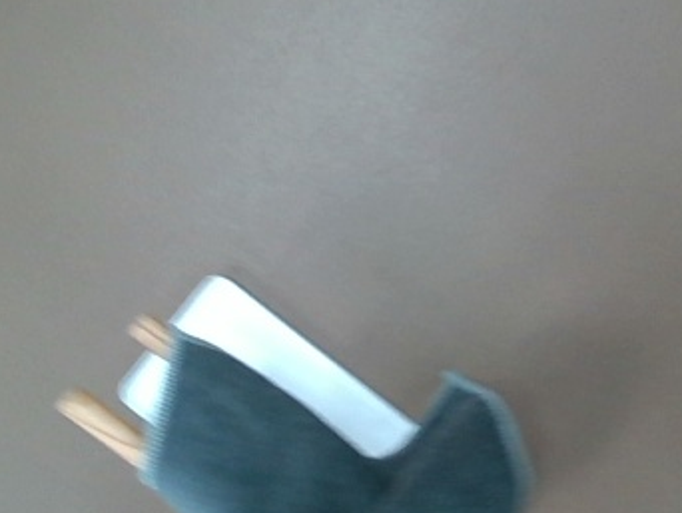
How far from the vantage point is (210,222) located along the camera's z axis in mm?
501

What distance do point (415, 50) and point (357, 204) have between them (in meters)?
0.101

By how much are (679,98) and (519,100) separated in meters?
0.101

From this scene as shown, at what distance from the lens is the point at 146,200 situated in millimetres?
503

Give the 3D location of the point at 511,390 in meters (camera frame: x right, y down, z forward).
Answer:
(0.111, 0.086, 0.489)

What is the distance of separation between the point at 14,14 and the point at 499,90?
301 millimetres

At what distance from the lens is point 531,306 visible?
0.485 metres

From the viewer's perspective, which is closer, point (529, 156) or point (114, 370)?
point (529, 156)

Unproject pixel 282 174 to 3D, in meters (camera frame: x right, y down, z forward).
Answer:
(-0.035, -0.051, 0.494)

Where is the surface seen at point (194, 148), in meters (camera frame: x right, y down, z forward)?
(-0.090, -0.067, 0.498)

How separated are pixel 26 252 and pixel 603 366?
374 millimetres

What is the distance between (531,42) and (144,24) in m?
0.238

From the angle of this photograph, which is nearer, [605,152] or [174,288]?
[605,152]

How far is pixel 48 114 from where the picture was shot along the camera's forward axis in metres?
0.505

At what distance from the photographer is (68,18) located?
0.500 metres

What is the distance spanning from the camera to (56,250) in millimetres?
511

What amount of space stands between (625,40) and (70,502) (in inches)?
18.24

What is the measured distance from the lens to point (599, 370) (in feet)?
1.585

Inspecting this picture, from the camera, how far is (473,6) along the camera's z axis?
1.562 ft

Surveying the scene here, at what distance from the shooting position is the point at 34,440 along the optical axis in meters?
0.521
